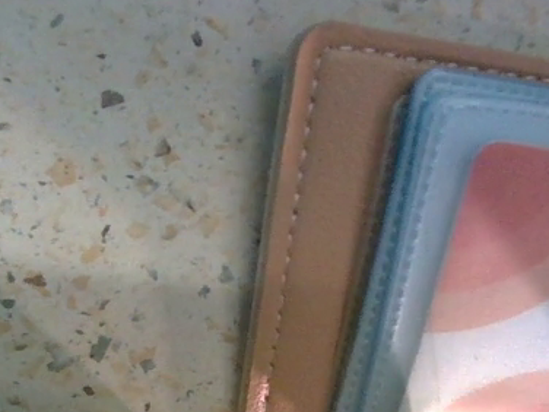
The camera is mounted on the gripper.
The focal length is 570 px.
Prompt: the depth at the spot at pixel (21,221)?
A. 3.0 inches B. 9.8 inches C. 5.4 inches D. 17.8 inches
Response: A.

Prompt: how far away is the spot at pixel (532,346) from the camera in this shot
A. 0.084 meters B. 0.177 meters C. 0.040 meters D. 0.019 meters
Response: A.

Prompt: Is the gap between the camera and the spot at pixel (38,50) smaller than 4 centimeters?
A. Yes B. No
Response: B.

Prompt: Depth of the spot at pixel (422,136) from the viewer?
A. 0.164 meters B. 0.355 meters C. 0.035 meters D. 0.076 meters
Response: D.

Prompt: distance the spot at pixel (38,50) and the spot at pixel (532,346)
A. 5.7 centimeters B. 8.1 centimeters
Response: B.

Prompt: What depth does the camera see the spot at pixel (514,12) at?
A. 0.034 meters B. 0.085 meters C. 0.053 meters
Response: B.

